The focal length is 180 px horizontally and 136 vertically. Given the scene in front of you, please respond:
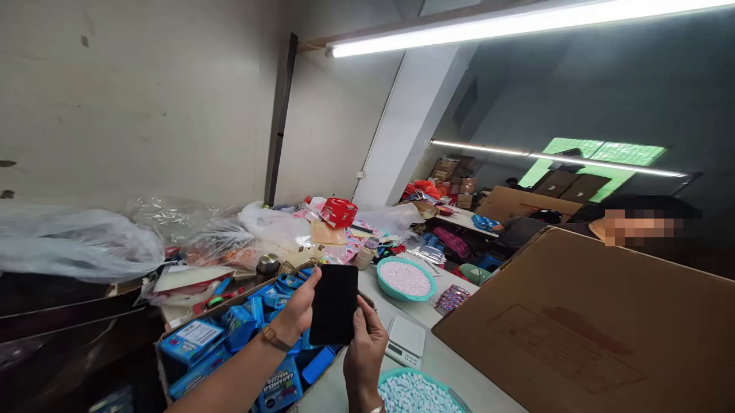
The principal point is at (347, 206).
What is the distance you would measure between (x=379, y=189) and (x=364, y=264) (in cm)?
109.0

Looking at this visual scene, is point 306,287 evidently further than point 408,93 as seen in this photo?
No

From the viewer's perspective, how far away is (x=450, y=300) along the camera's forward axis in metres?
0.894

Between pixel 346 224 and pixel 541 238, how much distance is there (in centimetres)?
89.9

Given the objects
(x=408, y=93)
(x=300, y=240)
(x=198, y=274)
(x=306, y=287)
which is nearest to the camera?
(x=306, y=287)

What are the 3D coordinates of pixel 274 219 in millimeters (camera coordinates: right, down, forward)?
(-402, 95, 991)

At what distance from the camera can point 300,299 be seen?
0.302m

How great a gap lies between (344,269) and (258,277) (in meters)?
0.481

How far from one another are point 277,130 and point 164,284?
3.253ft

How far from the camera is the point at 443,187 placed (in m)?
4.117

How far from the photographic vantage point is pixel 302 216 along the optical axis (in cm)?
123.7

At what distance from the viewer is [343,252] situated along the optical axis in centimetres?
103.0

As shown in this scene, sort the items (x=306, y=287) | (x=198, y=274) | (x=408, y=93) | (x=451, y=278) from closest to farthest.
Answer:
(x=306, y=287)
(x=198, y=274)
(x=451, y=278)
(x=408, y=93)

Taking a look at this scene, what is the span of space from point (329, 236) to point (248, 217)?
1.581ft

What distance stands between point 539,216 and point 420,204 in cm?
126.8

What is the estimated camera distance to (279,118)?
35.69 inches

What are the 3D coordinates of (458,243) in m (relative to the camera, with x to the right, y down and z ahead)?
(1.768, 0.798, 2.859)

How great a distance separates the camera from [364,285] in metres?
0.915

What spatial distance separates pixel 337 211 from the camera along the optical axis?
1.146 metres

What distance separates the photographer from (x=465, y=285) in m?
1.112

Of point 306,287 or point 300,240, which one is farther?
point 300,240

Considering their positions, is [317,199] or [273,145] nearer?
[273,145]

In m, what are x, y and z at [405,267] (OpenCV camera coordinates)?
(0.336, 0.473, 1.045)
